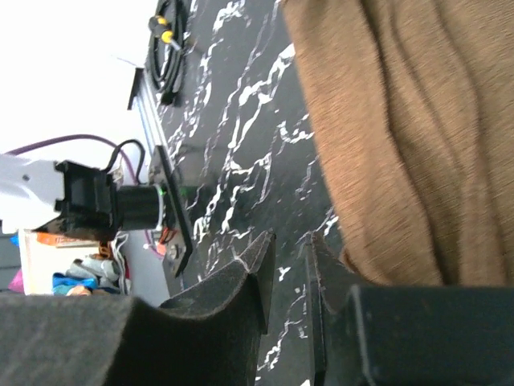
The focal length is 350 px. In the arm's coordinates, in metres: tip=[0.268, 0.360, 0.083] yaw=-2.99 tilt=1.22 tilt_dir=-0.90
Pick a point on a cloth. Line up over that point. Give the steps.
Cloth: at (476, 96)
Spot straight below the gripper: (360, 235)
Gap right in the picture ≈ 0.056 m
Gap up in the picture ≈ 0.057 m
Picture right, in the arm's axes = (cos(yaw), sin(yaw)) = (cos(-2.99), sin(-2.99)) = (-0.989, -0.151)
Picture up, in the arm's axes = (-sin(yaw), cos(yaw)) = (0.151, -0.989)
Move = gap right × picture right + gap up × picture up = 0.056 × (-0.989, -0.151) + 0.057 × (0.151, -0.989) = (-0.047, -0.065) m
Target = tip + move = (0.268, 0.360) + (-0.047, -0.065) = (0.221, 0.295) m
Distance to move = √((-0.047)² + (-0.065)²) = 0.080 m
Lined up to begin with (within 0.02 m)? 0.080 ≥ 0.02, so no
